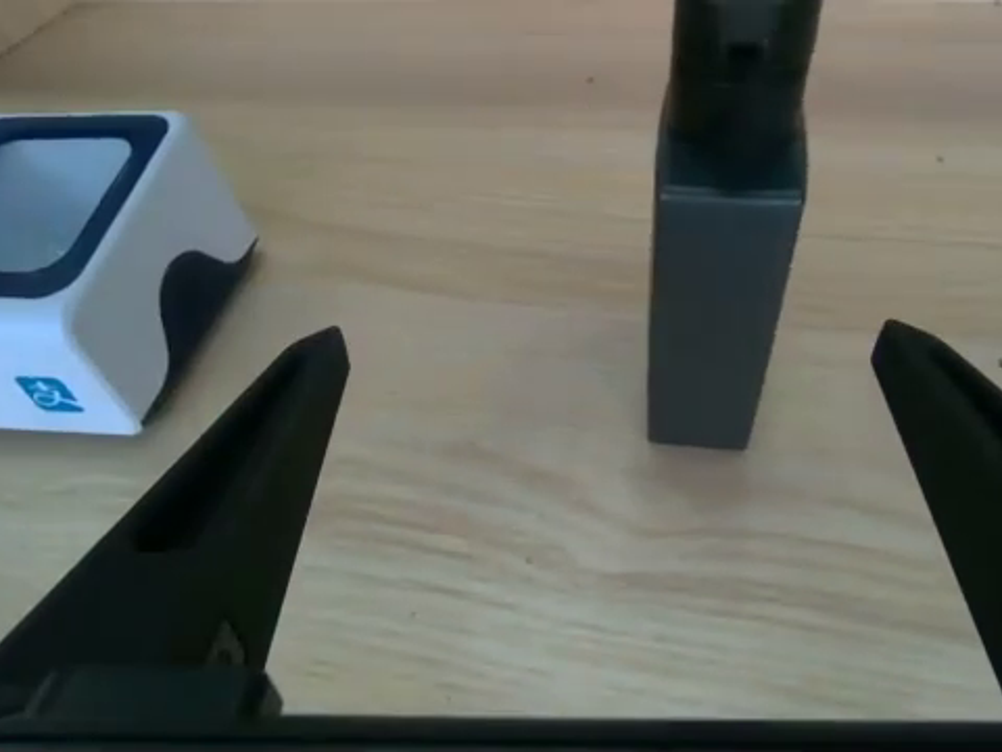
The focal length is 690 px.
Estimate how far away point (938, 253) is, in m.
0.288
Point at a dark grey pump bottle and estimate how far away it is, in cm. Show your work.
Pixel: (731, 272)
Endpoints: (653, 216), (797, 227)
Size in pixels = sqrt((797 - 653)^2 + (227 - 216)^2) = 144 px
Actual size: about 3.3 cm
Distance from the camera = focal length * actual size / size in pixels = 690 * 3.3 / 144 = 15.8 cm
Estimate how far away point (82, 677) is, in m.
0.059
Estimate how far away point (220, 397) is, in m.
0.258
